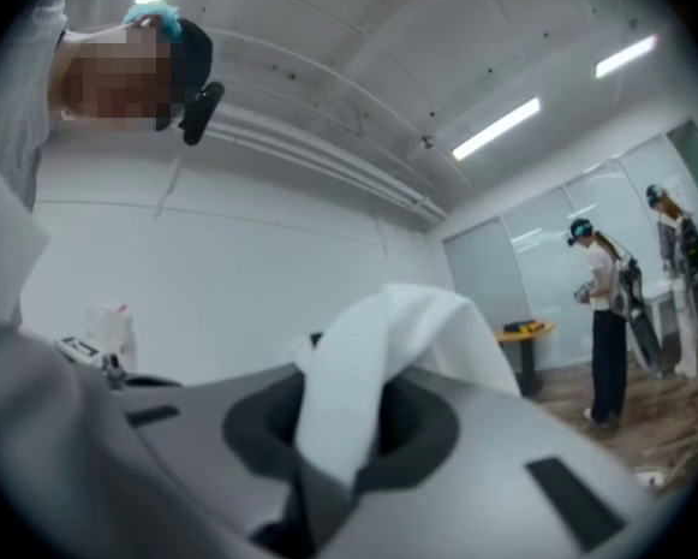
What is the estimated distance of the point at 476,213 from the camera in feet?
8.22

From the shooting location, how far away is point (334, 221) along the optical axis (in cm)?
200.7

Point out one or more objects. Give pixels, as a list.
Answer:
- white cloth (369, 352)

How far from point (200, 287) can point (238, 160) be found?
1358 mm

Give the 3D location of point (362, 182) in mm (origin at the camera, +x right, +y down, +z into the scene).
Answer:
(157, -1127, 1919)

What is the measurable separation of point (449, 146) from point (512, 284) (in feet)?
7.45

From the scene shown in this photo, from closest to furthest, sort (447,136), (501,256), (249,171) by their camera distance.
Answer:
1. (249,171)
2. (447,136)
3. (501,256)

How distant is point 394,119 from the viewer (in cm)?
200.1

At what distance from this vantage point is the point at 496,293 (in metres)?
2.31

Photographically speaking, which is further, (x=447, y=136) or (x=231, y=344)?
(x=447, y=136)

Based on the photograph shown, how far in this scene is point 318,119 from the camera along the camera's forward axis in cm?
184.0

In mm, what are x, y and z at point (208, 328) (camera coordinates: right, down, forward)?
(-971, 353, 1044)

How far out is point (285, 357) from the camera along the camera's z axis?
131.8 centimetres

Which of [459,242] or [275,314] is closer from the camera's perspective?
[275,314]

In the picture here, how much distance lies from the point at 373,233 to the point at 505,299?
2211mm

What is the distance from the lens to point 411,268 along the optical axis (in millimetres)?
2682

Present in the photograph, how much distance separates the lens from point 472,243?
260.6 cm

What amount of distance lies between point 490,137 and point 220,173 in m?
2.85
